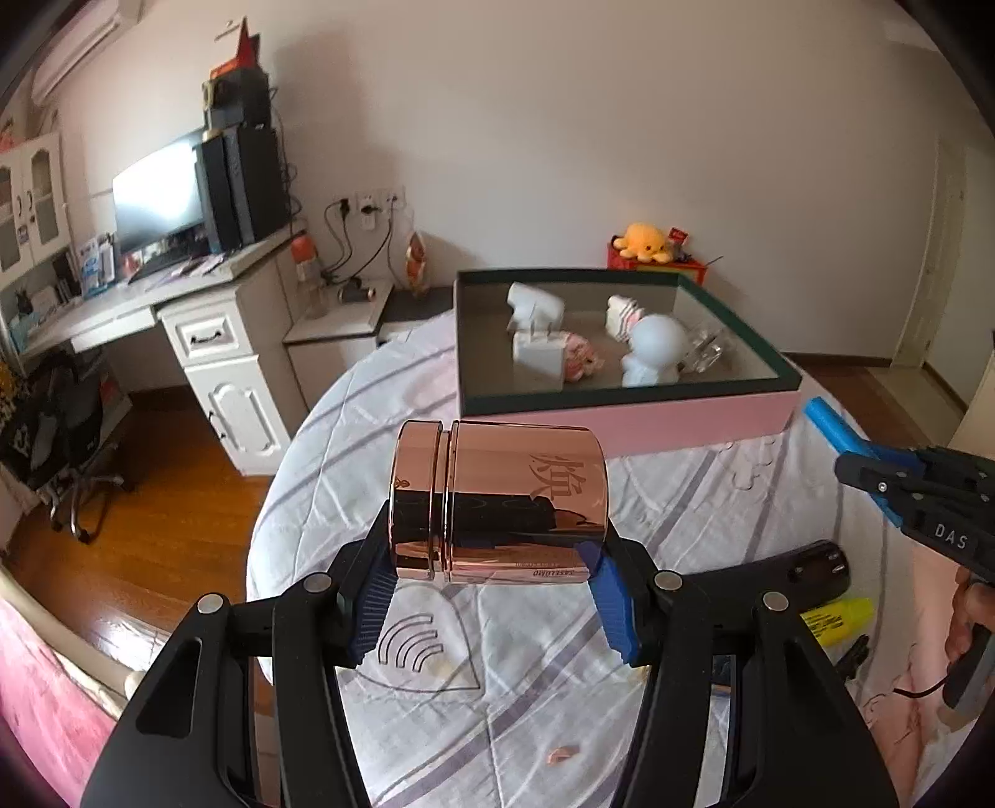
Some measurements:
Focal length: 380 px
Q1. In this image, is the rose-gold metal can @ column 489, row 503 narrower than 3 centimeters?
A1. No.

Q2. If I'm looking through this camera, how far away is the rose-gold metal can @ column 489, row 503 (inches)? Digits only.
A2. 3.6

